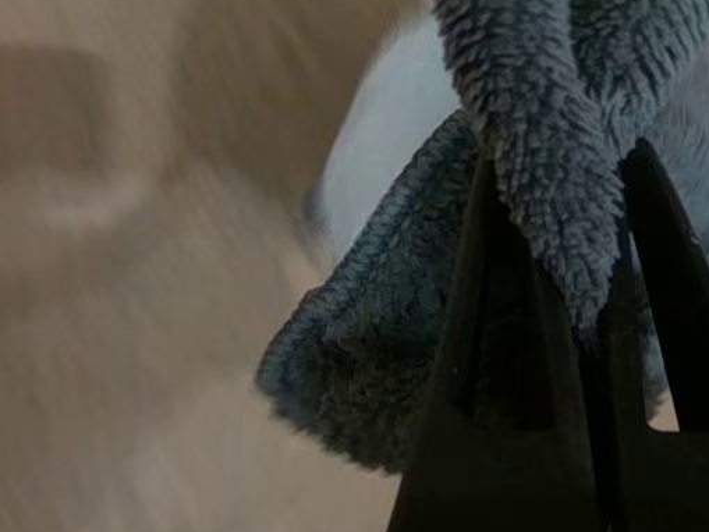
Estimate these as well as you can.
How much greater is the camera distance to pixel <212, 485> than to pixel <321, 16> in cm? Number only.

6.5

How far off is pixel <383, 60> from whoever took this picture in cm? Number only.

32.0

Looking at this photo, what's the depth of pixel <347, 63> in cm? Number only.

31.7

